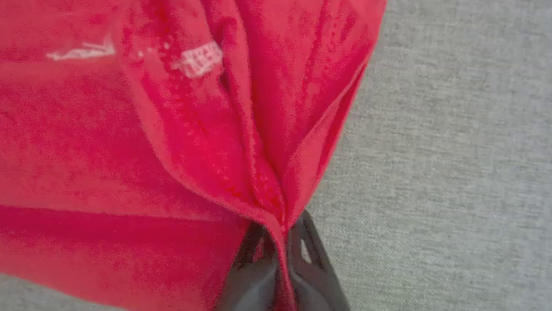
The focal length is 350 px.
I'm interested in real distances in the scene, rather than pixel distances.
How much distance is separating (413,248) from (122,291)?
102 millimetres

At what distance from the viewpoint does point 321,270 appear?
79mm

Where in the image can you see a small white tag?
[199,59]

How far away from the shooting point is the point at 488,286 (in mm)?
123

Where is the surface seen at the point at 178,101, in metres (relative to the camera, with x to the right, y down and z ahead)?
(-0.028, -0.016, 0.104)

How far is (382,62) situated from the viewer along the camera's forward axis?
0.408 feet

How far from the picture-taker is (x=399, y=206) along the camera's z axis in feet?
0.404

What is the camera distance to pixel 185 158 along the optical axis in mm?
104

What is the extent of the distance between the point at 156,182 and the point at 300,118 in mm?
52

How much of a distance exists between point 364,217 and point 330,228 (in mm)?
12

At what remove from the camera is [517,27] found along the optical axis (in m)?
0.126

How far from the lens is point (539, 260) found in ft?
0.405

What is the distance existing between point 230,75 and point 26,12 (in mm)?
78

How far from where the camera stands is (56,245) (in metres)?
0.118

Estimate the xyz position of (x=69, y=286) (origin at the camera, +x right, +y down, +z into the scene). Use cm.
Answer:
(-7.3, 4.6, 12.1)
